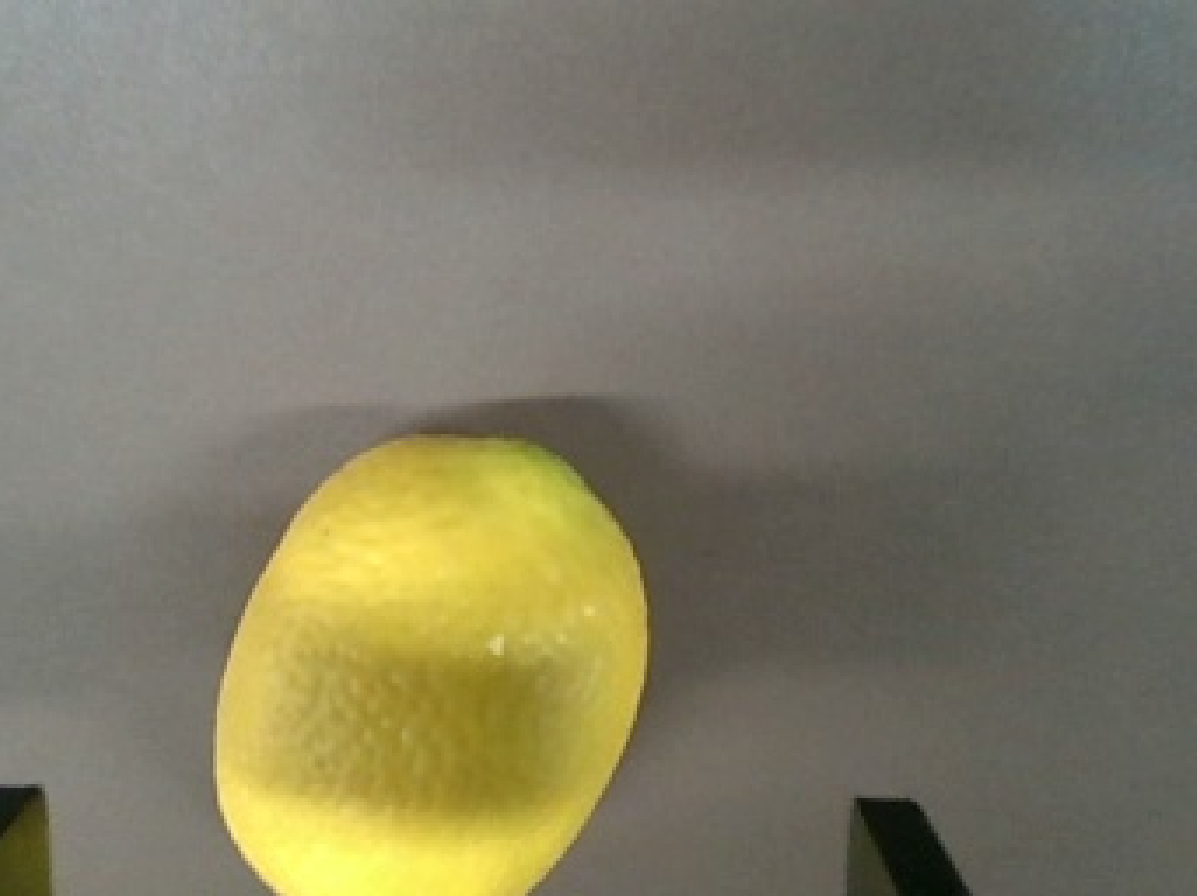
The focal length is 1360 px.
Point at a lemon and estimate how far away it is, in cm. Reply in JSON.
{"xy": [435, 670], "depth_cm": 18.4}
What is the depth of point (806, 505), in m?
0.237
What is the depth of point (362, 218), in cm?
22.4
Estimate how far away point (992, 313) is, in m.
0.229
